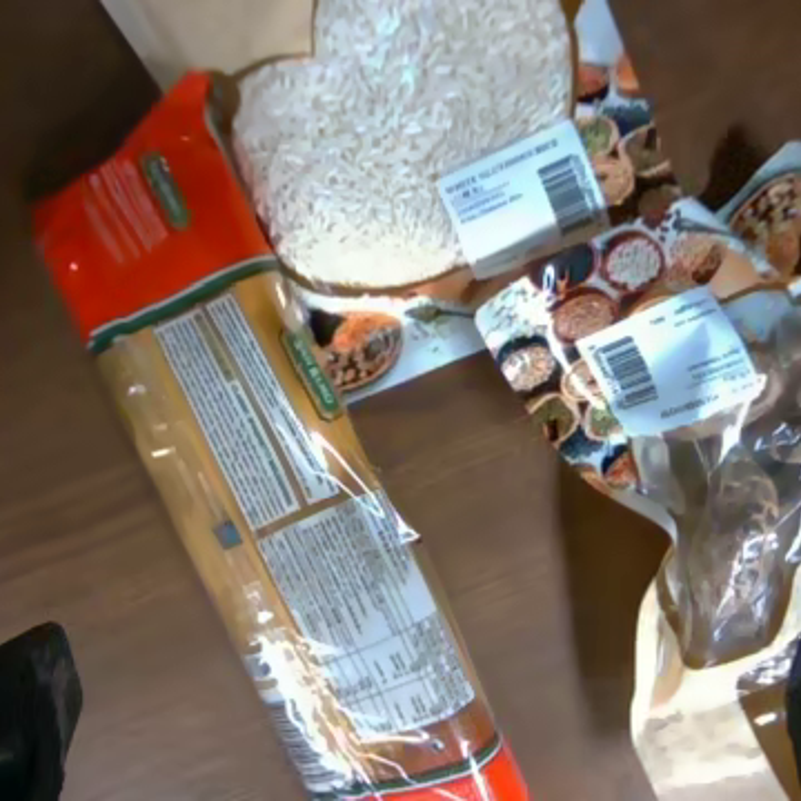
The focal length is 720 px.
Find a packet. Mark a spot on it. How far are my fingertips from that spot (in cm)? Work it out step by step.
Where the fingertips would meet: pixel (432, 663), depth ≈ 9.5 cm
Packet: pixel (303, 546), depth ≈ 24.1 cm
Ahead = object depth - fingertip depth = 24.1 - 9.5 = 14.6 cm
Right of the fingertips ≈ -4.3 cm
Down from the fingertips ≈ 1.5 cm
Straight-line distance = √(ahead² + right² + down²) = √(14.6² + (-4.3)² + 1.5²) = 15.3 cm
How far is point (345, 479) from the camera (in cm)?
24.1
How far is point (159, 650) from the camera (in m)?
0.294
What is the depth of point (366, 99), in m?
0.243
